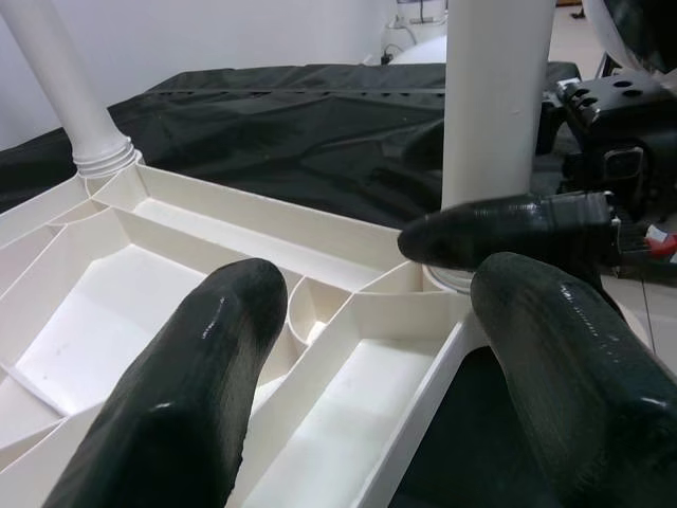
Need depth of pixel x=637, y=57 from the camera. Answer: approximately 14.5 cm
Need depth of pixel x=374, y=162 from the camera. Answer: approximately 33.0 cm
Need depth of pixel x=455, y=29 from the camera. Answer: approximately 13.9 cm
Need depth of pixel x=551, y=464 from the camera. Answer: approximately 7.0 cm
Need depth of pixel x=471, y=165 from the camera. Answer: approximately 15.8 cm
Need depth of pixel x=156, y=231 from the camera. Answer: approximately 29.2 cm
